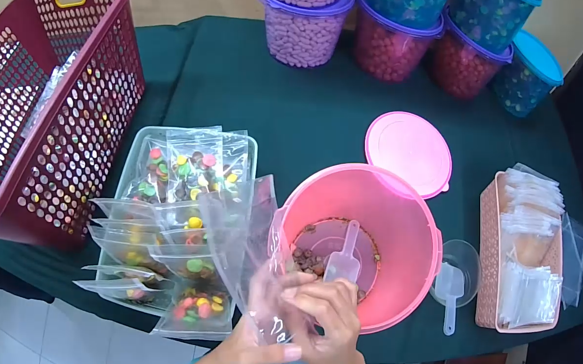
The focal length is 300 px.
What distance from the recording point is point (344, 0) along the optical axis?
0.543 metres

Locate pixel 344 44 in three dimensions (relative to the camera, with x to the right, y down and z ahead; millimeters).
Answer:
(143, -345, 701)

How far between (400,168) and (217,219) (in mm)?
370

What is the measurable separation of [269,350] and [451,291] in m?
0.427

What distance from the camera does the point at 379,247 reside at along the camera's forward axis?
51.3 centimetres

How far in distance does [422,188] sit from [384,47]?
30.6 centimetres

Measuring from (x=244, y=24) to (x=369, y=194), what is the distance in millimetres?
538

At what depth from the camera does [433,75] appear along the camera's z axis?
2.239 ft

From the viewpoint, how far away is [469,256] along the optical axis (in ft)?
1.614

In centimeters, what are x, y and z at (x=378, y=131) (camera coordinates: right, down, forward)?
(18.4, -10.2, 60.4)

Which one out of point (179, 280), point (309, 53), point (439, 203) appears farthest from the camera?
point (309, 53)

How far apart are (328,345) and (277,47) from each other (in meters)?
0.606

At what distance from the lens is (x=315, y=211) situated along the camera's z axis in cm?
54.2

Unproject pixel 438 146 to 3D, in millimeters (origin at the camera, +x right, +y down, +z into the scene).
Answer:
(322, -72, 594)

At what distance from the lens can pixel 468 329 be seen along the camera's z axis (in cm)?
47.2

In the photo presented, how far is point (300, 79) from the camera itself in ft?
2.171

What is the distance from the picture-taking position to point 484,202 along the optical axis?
55.0cm

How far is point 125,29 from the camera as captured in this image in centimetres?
44.9

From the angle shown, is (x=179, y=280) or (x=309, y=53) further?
(x=309, y=53)

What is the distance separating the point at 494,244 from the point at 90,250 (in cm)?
79.0

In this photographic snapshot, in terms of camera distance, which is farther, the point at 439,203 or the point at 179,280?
the point at 439,203

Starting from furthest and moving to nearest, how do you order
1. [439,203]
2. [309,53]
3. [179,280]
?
[309,53]
[439,203]
[179,280]
